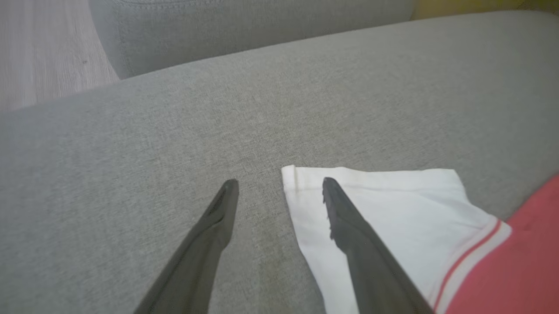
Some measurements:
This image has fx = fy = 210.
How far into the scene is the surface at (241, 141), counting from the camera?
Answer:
Maybe 151 millimeters.
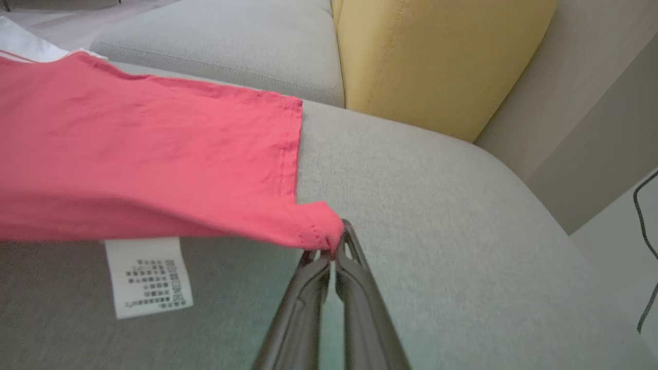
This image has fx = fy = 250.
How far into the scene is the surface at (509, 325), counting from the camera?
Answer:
Maybe 196 millimeters.
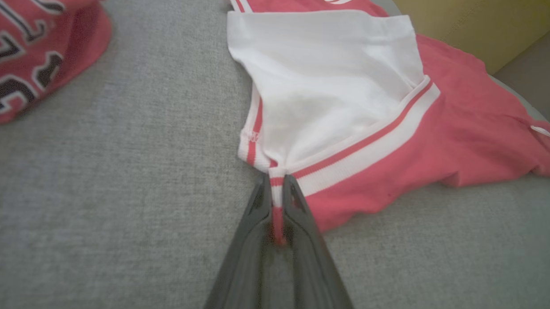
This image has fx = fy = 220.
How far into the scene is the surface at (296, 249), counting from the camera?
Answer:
Maybe 68 millimeters.
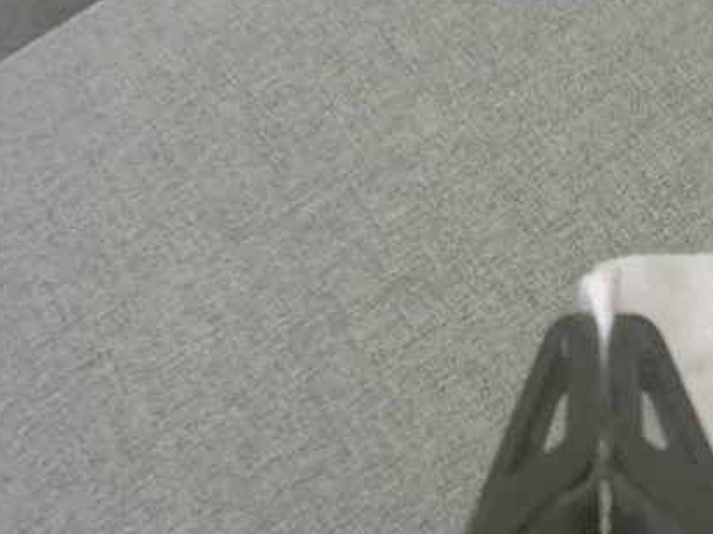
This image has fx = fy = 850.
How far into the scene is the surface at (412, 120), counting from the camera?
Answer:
Maybe 175 millimeters.
